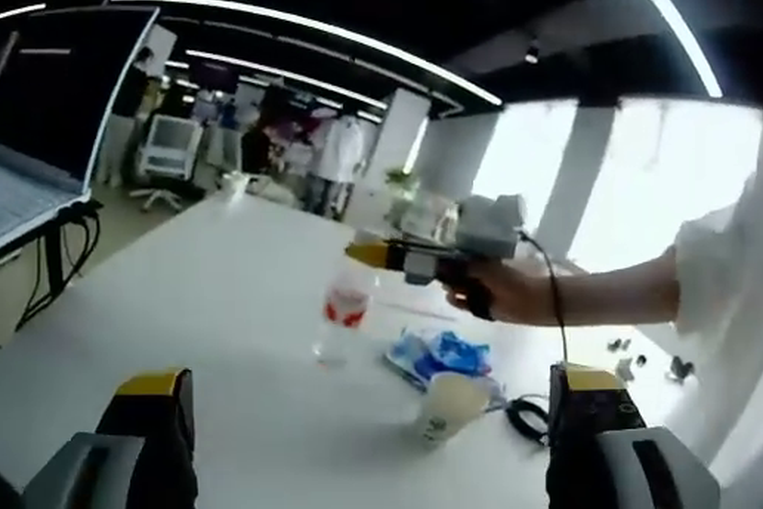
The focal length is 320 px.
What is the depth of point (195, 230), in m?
0.674
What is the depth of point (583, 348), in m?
0.798
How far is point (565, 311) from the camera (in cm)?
27.8
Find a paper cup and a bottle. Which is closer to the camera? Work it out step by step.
Paper cup: at (457, 398), depth ≈ 32.0 cm
Bottle: at (349, 295), depth ≈ 35.2 cm
Depths: 32.0 < 35.2
Closer: paper cup
